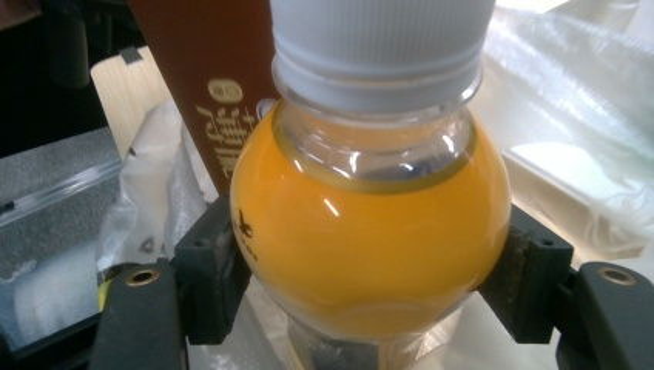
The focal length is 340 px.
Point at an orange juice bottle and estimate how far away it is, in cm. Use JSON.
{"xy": [370, 201], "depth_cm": 6.0}
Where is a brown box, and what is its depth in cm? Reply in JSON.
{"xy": [207, 36], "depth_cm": 10.0}
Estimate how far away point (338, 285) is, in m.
0.061
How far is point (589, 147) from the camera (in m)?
0.151
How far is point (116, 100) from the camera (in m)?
0.367
